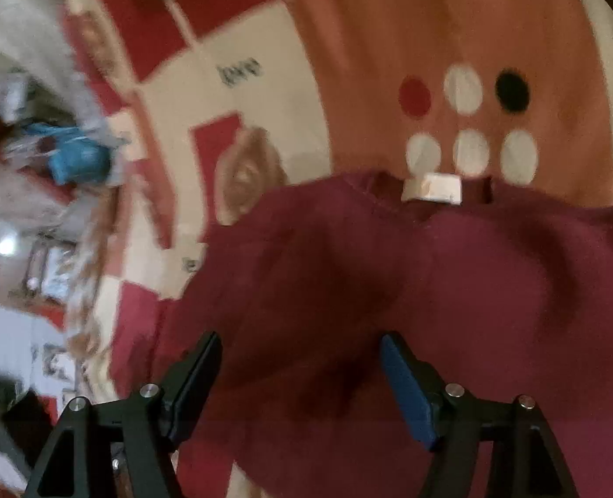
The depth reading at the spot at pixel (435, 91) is 16.4 cm.
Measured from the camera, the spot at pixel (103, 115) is 32.8 cm away.
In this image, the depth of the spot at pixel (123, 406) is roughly 5.7 cm.
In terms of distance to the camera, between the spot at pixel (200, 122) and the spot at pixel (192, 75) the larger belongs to the spot at pixel (200, 122).
